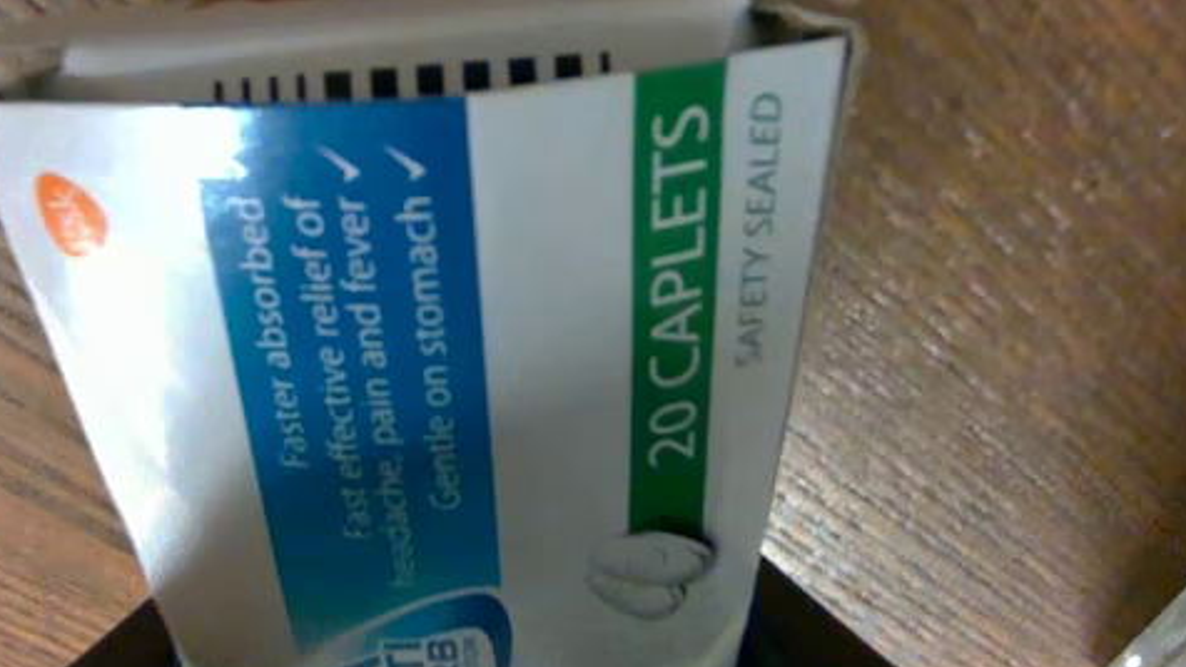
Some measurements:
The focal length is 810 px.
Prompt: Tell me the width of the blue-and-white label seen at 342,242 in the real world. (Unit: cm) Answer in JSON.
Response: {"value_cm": 1.6}

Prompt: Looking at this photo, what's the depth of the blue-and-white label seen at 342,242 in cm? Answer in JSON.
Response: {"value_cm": 4.9}

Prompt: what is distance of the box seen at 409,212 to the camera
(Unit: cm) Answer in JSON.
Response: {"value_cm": 4.8}

